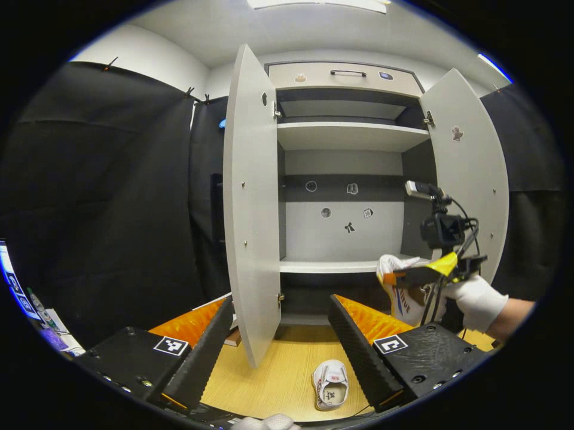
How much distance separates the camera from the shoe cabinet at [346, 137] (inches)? 21.4
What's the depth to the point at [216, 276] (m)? 0.997
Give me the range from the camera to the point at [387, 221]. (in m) 0.635
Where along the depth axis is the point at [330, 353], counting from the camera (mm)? 430
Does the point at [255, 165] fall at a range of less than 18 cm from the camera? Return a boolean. False
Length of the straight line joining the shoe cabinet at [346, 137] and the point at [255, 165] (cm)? 37.3
